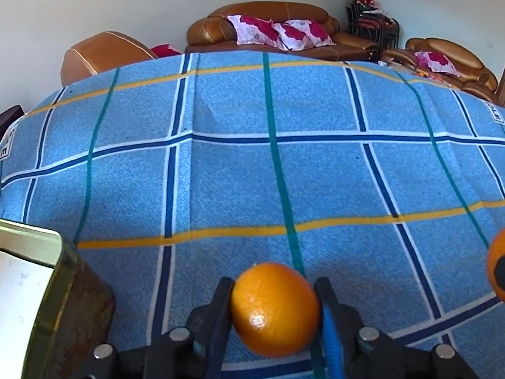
1. How wide does the hand have to open to take the orange @ x=273, y=303?
3.4 cm.
